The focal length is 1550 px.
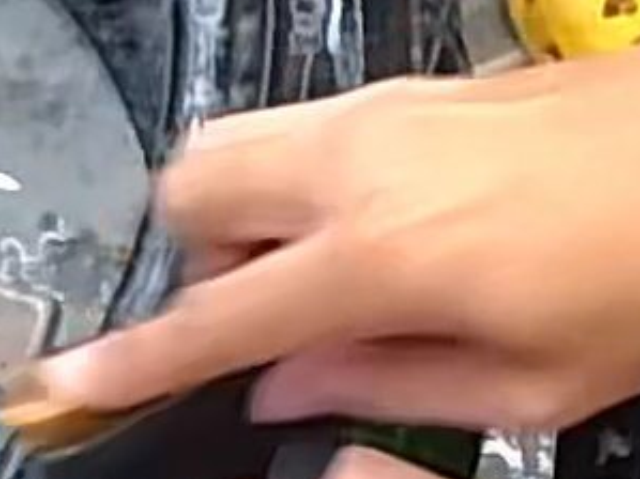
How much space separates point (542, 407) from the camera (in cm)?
29.8

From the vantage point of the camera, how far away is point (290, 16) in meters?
0.43

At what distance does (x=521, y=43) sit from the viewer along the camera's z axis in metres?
0.73

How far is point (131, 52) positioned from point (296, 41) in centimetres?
26.5

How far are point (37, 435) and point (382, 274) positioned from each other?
9.3cm

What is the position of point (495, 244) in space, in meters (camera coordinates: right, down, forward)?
(0.031, 0.001, 0.280)

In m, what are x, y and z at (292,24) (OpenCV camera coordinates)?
(-0.008, -0.059, 0.432)

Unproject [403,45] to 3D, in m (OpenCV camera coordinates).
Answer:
(0.023, -0.054, 0.443)

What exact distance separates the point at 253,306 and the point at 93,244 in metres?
0.39

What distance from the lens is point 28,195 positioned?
0.68 m

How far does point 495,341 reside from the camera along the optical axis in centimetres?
29.1

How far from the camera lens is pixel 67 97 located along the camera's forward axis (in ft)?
2.33

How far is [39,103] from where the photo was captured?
709 mm

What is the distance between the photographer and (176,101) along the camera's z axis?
437 mm

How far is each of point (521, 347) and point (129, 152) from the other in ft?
1.41

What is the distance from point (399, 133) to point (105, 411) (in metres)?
0.09

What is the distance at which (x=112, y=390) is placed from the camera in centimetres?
31.9
